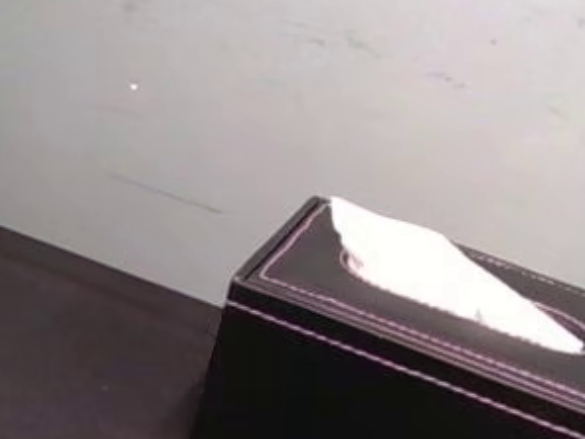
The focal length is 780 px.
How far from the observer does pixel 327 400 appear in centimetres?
30.4

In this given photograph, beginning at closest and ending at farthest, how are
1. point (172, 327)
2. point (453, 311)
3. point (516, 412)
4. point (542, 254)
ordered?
point (516, 412)
point (453, 311)
point (172, 327)
point (542, 254)

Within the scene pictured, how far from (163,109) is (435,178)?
252mm

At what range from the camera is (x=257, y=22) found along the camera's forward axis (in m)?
0.680

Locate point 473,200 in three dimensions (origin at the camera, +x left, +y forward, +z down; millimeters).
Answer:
(-150, 672, -14)

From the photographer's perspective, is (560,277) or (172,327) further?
(560,277)

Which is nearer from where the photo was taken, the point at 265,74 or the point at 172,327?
the point at 172,327

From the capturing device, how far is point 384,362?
0.292 m

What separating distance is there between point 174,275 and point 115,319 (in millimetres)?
340

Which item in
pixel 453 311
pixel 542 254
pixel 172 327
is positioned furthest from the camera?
pixel 542 254

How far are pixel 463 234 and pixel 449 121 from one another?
0.314ft

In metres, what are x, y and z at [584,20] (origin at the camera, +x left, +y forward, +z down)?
(-0.213, 0.616, -0.144)

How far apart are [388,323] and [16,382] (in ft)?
0.587

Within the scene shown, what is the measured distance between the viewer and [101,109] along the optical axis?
742 mm

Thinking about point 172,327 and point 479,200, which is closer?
point 172,327

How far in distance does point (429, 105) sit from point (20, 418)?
1.441 feet

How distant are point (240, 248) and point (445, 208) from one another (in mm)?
193

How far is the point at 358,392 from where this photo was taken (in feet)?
0.979

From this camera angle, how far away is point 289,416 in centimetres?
31.1

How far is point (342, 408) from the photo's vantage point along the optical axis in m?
0.303

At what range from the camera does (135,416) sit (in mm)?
356

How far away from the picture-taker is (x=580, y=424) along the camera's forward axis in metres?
0.277

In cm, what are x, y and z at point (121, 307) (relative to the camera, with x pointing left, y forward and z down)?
(9.9, 44.4, 5.1)
